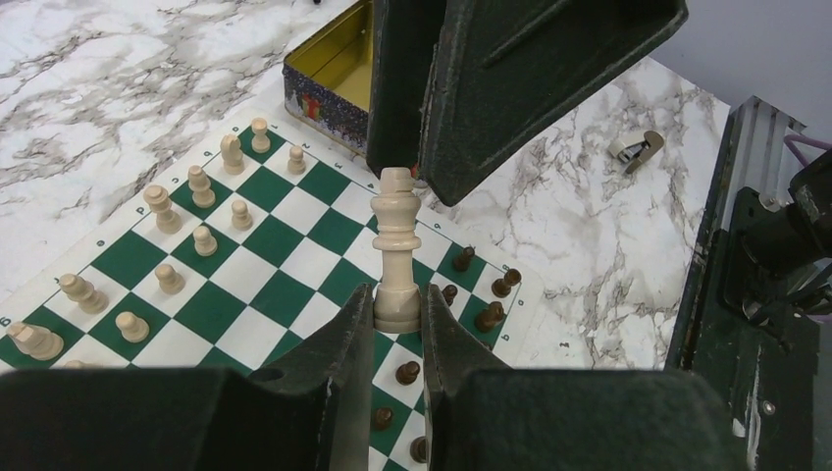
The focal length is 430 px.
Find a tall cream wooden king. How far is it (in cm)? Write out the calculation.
Pixel: (395, 231)
Edge pixels: (394, 167), (399, 332)
Size in the image = sqrt((399 - 394)**2 + (332 - 167)**2) = 165 px
True size ~ 5.5 cm
Distance from the camera = focal length * true size / size in the image = 430 * 5.5 / 165 = 14.3 cm
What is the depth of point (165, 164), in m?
0.365
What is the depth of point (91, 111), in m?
0.372
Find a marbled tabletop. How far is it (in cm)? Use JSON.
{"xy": [118, 88], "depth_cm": 39.0}
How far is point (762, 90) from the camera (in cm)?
64.1
